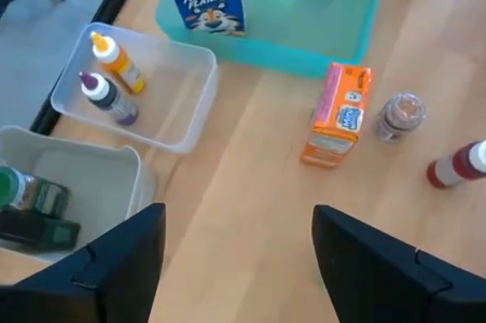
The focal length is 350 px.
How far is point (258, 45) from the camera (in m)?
0.397
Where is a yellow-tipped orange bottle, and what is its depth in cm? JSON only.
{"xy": [117, 64], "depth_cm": 41.3}
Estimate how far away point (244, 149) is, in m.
0.440
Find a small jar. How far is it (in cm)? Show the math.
Position in the image: (12, 188)
Edges: (21, 211), (26, 173)
Apparent size = √((26 - 21)² + (211 - 173)²) = 38 px
Actual size ≈ 4.1 cm
Distance = focal length × actual size / apparent size = 350 × 4.1 / 38 = 37.8 cm
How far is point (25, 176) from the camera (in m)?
0.376
